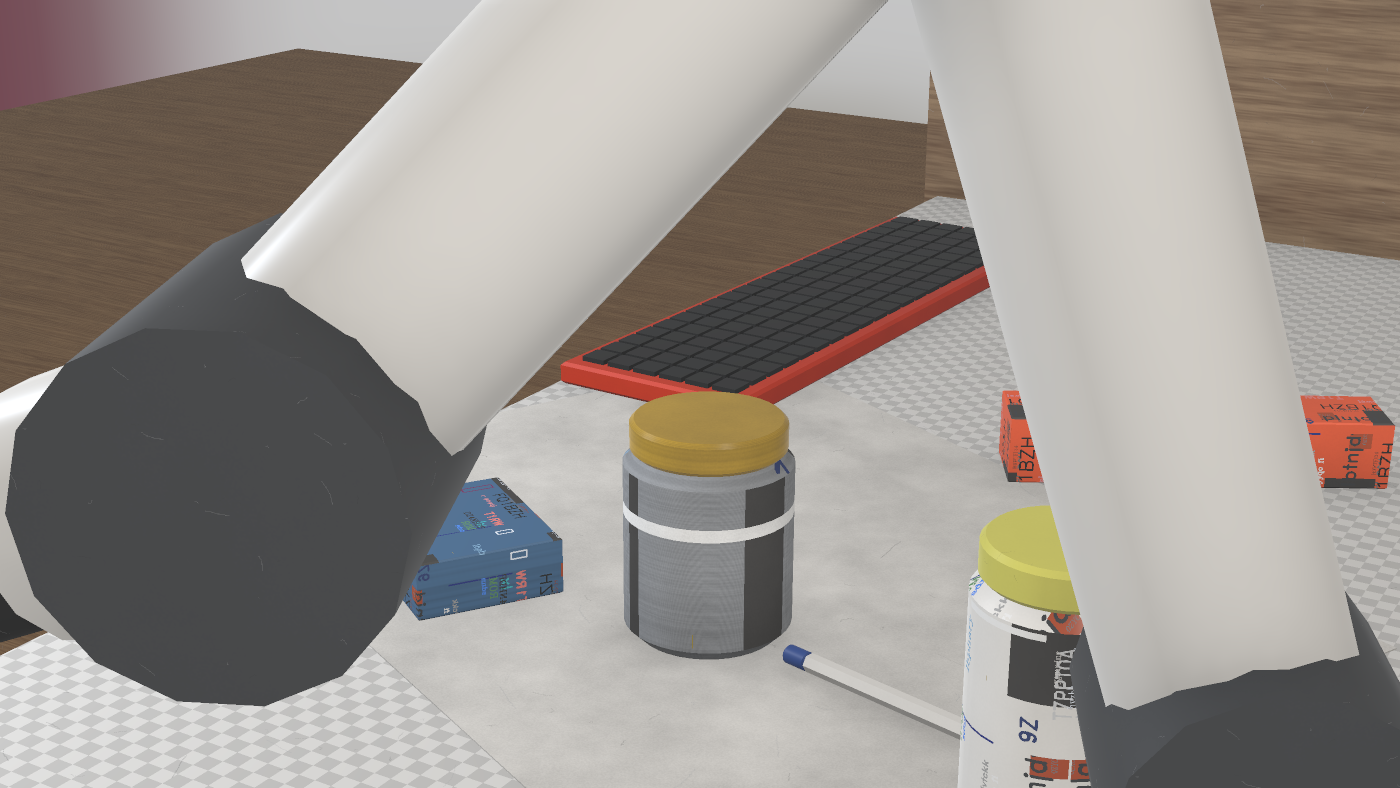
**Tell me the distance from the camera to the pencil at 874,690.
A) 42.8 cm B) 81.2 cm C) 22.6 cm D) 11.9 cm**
B) 81.2 cm

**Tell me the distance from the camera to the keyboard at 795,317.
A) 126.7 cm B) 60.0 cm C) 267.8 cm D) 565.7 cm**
A) 126.7 cm

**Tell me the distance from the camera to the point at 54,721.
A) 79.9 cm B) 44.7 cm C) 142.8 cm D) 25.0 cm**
A) 79.9 cm

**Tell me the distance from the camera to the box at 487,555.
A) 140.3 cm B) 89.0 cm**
B) 89.0 cm

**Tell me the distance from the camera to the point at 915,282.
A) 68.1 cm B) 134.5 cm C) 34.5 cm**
B) 134.5 cm

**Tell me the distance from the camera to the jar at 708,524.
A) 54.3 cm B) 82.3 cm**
B) 82.3 cm

